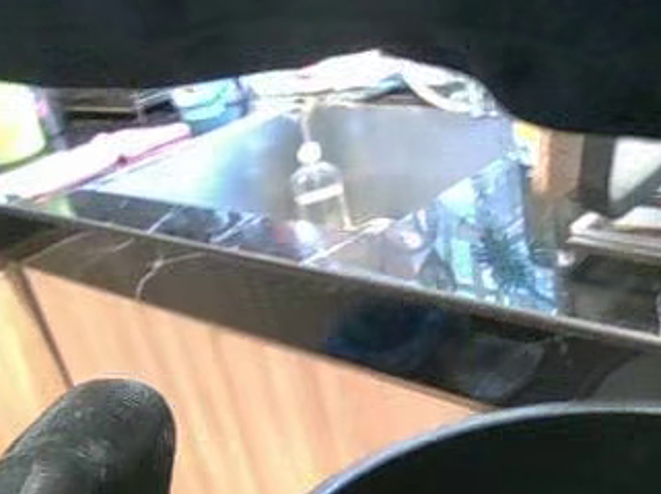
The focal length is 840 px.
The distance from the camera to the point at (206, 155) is 46.8 in.
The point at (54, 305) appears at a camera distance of 48.4 in.
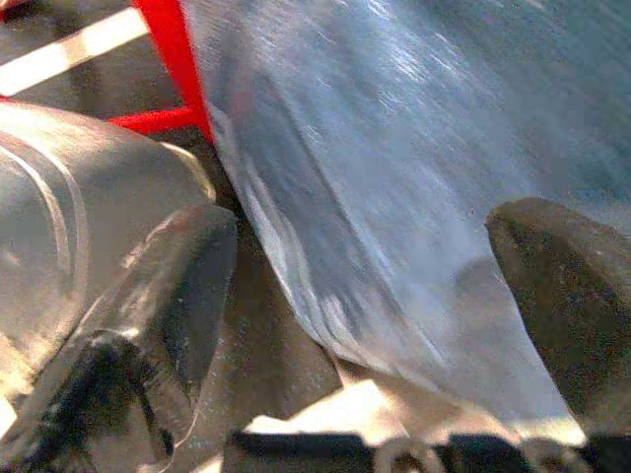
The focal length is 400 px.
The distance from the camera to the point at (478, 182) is 5.1 in.
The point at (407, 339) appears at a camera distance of 8.1 in.
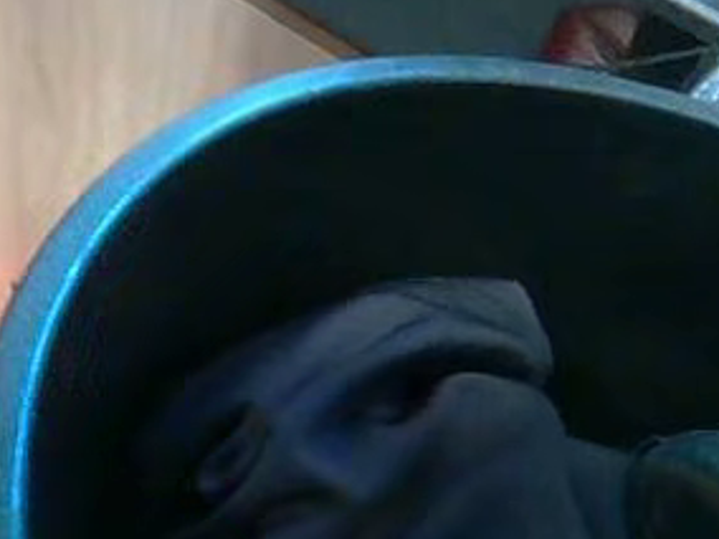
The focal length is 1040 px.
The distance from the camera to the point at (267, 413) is 10.2 in.
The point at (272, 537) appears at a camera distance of 9.5 in.
